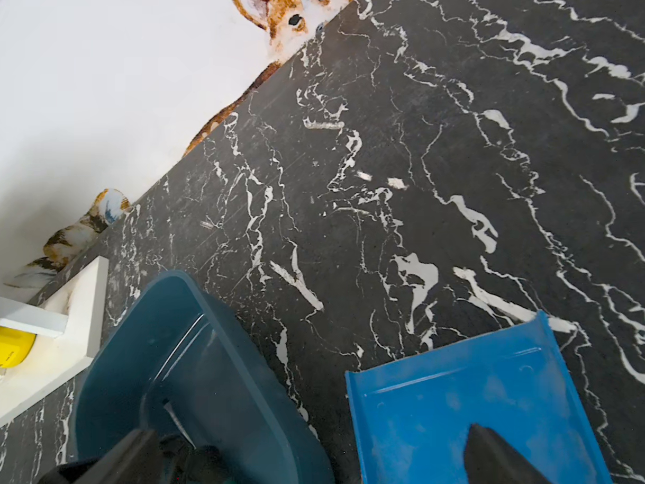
The remaining forward travel before the fingers are even with the dustpan at [453, 394] is 9.5 cm.
Relative to the end effector, the dustpan at [453, 394] falls on the right.
